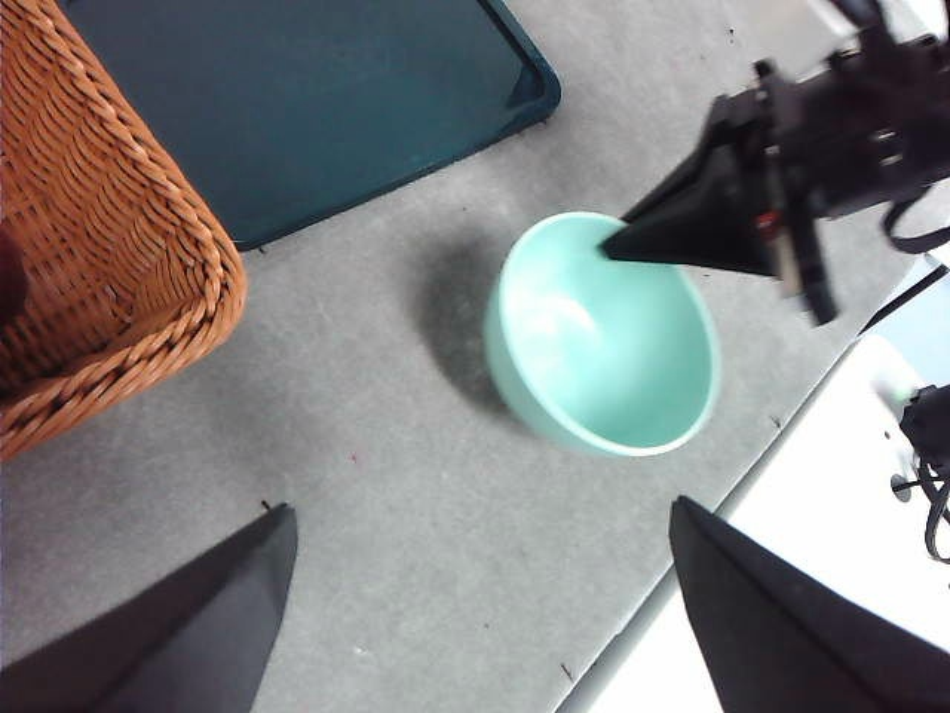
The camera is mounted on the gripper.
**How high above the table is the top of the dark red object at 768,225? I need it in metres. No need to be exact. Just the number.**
0.13

